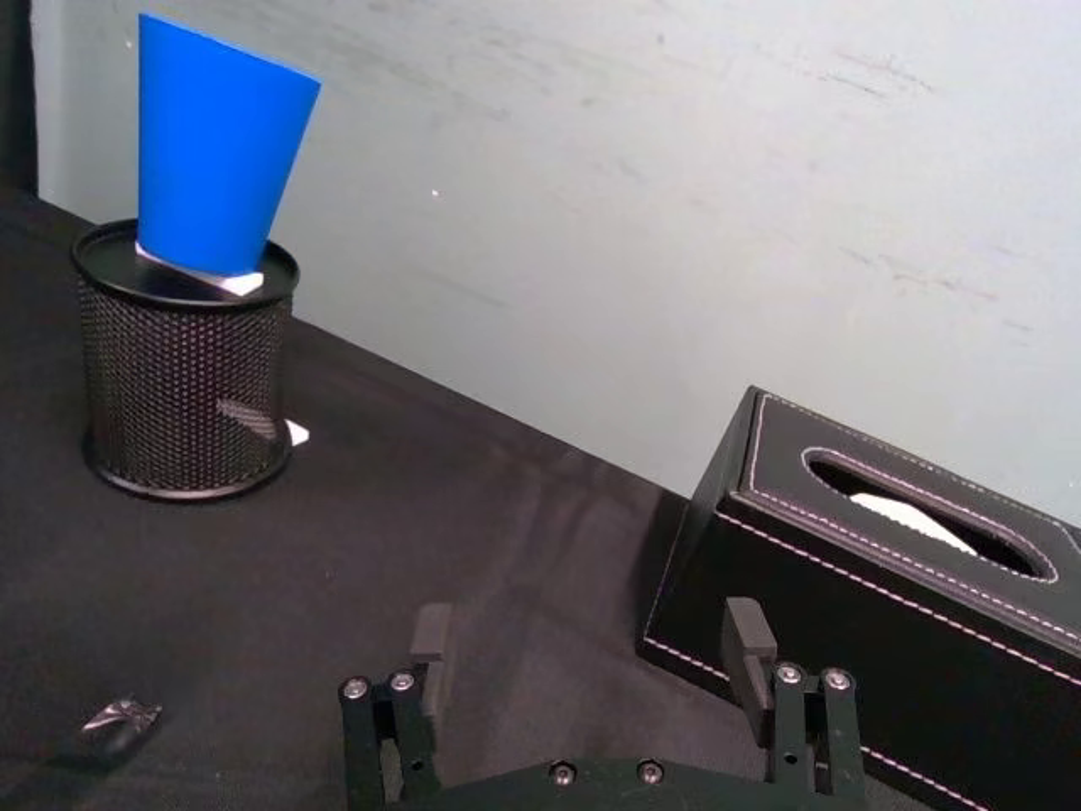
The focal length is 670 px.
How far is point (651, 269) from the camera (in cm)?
67.2
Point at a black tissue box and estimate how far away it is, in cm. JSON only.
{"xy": [877, 593], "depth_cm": 24.9}
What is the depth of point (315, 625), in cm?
25.8
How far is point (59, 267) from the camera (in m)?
0.43
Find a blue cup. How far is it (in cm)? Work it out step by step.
Pixel: (213, 149)
Endpoints: (164, 266), (232, 46)
Apparent span = √((232 - 164)² + (266 - 46)²) = 230 px
Real span ≈ 8.4 cm
Distance from the camera = focal length · real span / apparent span = 670 · 8.4 / 230 = 24.5 cm
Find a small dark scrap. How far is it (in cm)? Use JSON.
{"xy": [117, 717], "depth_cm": 20.4}
